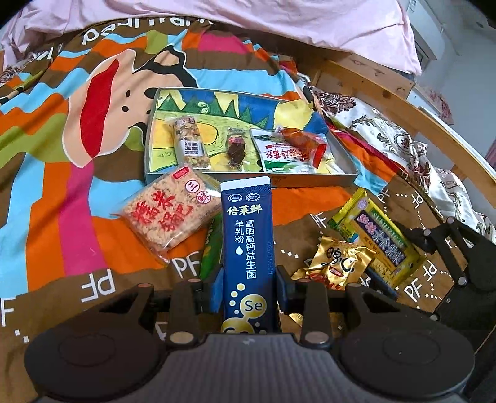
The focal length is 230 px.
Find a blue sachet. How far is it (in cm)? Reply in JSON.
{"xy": [248, 245], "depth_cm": 13.6}
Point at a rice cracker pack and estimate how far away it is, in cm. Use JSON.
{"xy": [169, 211], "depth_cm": 22.3}
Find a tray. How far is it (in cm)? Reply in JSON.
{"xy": [310, 181], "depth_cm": 35.2}
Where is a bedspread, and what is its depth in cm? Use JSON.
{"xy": [77, 174], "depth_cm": 20.4}
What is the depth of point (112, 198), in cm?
23.3
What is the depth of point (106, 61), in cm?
32.6
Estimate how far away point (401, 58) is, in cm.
58.7
